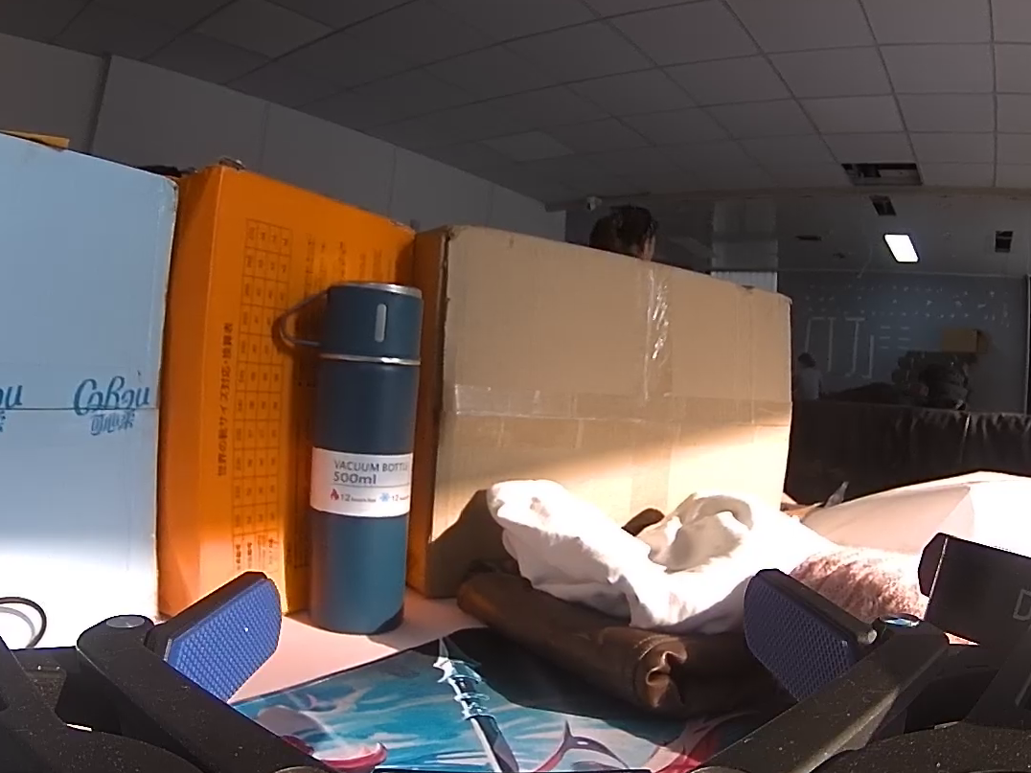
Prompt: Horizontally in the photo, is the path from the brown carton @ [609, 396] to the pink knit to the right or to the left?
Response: right

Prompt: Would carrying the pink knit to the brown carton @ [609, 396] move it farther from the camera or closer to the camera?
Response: farther

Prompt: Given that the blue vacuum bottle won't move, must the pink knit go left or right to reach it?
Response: left

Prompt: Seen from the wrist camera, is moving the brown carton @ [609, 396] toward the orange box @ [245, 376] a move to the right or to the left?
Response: left

